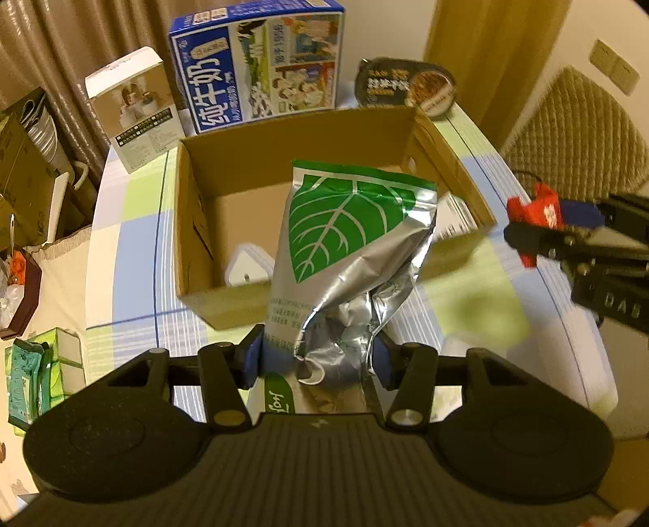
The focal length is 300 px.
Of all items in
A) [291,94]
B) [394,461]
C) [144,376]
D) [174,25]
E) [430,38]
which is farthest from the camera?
[430,38]

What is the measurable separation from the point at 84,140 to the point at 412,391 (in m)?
1.508

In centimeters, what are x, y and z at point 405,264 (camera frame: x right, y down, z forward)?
(3.0, 0.2, 11.5)

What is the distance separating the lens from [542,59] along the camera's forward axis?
0.606m

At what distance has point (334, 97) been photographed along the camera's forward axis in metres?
0.510

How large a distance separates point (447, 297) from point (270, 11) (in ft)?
1.609

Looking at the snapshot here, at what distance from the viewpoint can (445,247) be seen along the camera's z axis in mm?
297

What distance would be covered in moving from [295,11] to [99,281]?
0.504 meters

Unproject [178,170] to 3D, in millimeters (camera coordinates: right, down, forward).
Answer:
(-163, -98, 291)

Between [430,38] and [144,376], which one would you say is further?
[430,38]

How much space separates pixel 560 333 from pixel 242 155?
0.547 m

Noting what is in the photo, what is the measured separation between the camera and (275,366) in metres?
0.113

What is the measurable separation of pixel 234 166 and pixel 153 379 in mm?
352

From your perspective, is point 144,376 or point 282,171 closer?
point 144,376

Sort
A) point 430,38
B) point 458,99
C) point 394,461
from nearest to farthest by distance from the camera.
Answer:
point 394,461
point 430,38
point 458,99

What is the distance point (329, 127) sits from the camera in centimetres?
36.8

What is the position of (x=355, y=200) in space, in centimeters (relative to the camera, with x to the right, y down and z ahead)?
(1.1, -2.4, 11.9)

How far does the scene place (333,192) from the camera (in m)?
0.122

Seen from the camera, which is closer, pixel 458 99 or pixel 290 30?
pixel 290 30

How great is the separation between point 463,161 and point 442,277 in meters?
0.258

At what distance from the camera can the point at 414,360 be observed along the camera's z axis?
0.289 ft

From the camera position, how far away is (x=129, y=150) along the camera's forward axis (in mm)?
405

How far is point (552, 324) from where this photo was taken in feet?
1.220
